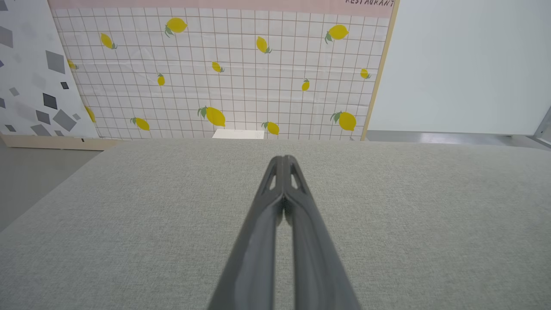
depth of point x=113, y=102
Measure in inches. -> 35.6 in
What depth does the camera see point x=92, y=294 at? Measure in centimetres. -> 17.7 cm
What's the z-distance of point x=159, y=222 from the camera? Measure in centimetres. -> 24.5 cm
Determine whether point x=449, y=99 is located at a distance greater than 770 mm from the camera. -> yes
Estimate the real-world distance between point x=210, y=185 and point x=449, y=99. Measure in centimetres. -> 133.2 cm
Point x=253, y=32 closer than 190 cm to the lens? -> yes
